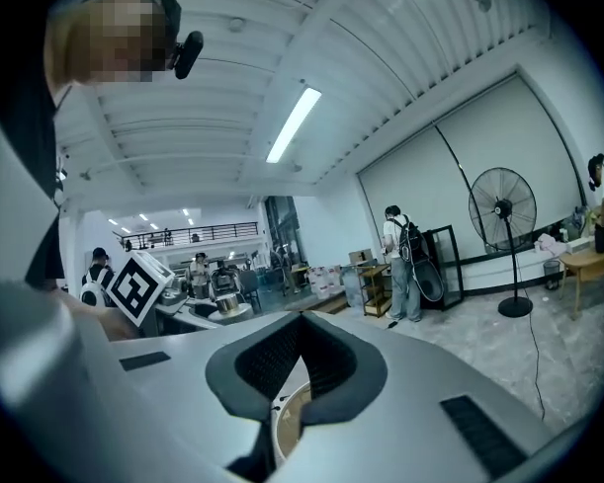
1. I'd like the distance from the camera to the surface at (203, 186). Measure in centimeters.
252.8 cm.
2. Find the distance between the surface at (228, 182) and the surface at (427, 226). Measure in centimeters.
384.2 cm.
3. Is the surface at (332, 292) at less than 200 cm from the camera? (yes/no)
No.
